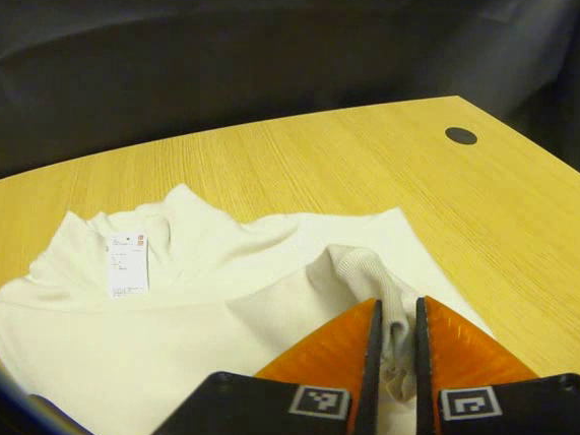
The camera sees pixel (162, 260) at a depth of 26.2 cm.
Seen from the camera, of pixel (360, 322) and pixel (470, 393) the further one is pixel (360, 322).
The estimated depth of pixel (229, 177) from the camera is 34.8 cm.
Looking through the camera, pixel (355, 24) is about 38.2 cm away.
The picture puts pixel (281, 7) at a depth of 35.0 cm.
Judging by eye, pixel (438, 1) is 37.1 cm from the camera.
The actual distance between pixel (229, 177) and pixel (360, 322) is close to 26.0 cm.
